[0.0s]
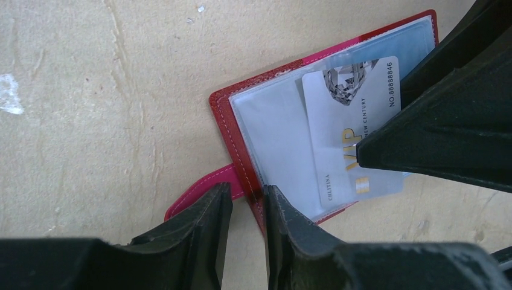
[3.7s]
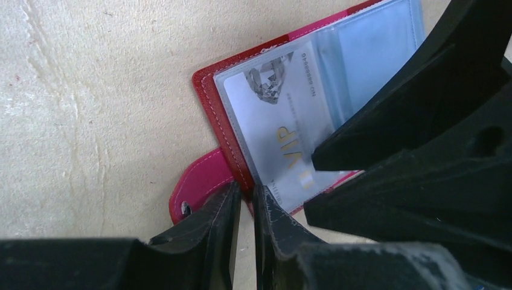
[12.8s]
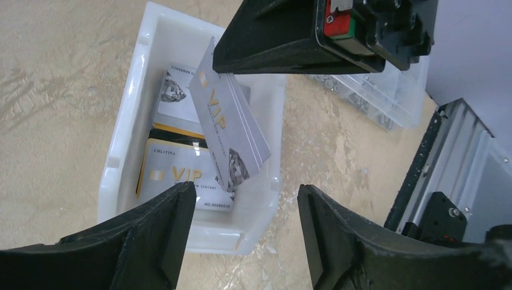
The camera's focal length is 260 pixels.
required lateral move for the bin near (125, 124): left
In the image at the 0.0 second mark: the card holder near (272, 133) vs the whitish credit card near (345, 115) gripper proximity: the card holder
